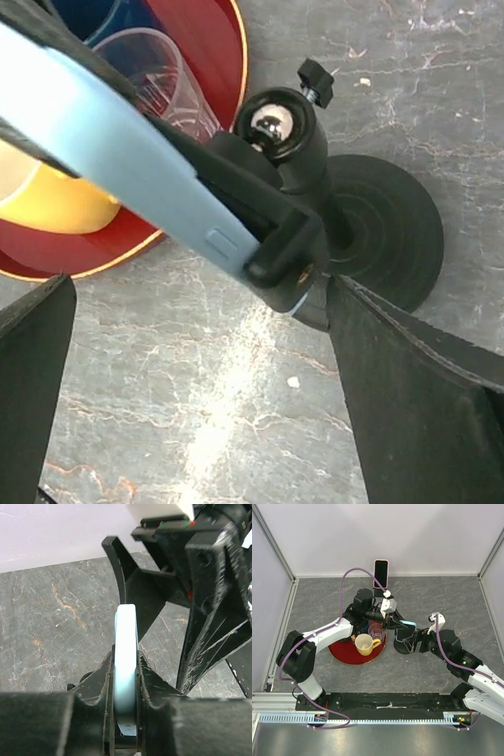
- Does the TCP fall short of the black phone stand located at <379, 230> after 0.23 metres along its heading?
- no
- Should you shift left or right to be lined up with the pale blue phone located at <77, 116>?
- left
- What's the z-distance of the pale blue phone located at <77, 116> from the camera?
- 0.070 metres
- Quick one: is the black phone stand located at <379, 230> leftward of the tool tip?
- no
